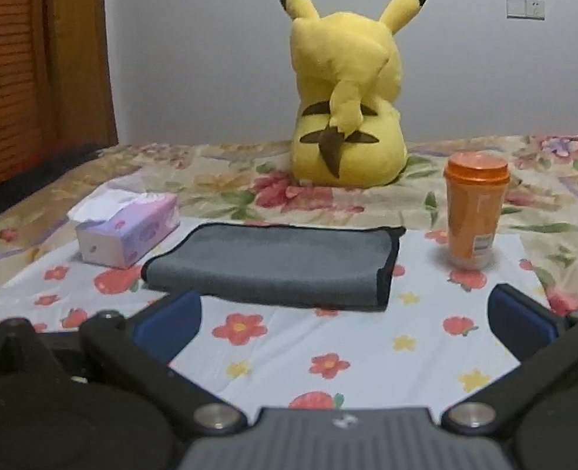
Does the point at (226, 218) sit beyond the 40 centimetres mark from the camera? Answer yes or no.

Yes

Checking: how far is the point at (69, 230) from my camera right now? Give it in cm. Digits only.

72.6

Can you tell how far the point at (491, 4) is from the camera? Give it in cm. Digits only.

144.1

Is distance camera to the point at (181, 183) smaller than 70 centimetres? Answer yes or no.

No

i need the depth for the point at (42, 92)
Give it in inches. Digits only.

38.6

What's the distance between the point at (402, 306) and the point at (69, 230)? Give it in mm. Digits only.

595

